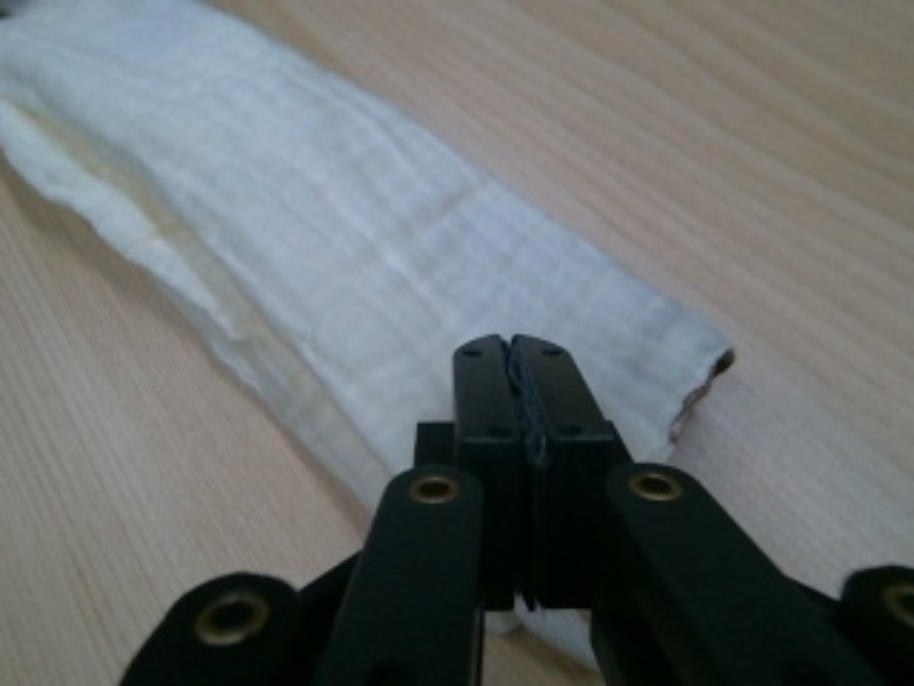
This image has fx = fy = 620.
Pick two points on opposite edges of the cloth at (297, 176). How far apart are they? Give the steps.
True span ≈ 7.5 cm
Endpoints: (195, 328), (357, 89)
Span in pixels = √((357 - 195)² + (328 - 89)²) = 289 px
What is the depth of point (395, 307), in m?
0.122
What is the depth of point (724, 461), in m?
0.127
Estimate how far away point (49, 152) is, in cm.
17.5
